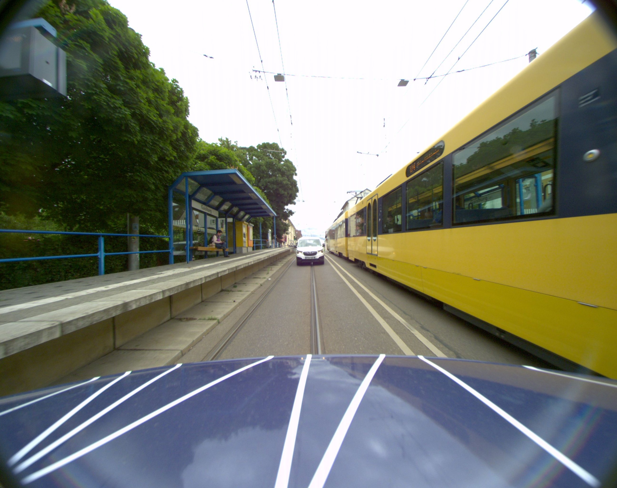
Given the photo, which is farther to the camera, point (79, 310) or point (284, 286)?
point (284, 286)

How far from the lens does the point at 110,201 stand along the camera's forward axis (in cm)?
606

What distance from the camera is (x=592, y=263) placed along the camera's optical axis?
1686mm

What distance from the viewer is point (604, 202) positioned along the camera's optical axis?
1.62m

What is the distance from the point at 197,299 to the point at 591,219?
20.5 feet

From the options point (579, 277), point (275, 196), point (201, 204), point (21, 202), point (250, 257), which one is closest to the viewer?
point (579, 277)

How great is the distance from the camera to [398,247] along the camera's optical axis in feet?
17.8

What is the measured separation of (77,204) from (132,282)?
15.8ft

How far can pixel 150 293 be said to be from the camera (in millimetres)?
3535

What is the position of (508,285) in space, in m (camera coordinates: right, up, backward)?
(2.21, -0.43, -2.41)

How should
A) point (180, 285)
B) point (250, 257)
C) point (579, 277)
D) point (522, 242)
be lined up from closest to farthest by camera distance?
point (579, 277)
point (522, 242)
point (180, 285)
point (250, 257)

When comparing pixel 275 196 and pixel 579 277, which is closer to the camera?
pixel 579 277

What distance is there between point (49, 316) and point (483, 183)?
26.8 feet

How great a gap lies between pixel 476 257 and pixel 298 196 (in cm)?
3472

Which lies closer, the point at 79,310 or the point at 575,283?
the point at 575,283

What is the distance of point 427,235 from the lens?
504 cm

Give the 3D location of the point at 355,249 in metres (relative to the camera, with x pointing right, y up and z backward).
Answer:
(2.28, -0.17, -10.81)

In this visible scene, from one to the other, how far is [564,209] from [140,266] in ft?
39.2

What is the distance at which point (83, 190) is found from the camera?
18.9 feet

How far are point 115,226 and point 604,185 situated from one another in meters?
11.6

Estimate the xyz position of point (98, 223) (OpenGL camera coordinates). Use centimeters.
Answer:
(-676, 73, -694)

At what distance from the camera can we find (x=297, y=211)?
33.7 meters

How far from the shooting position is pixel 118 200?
5.96 m
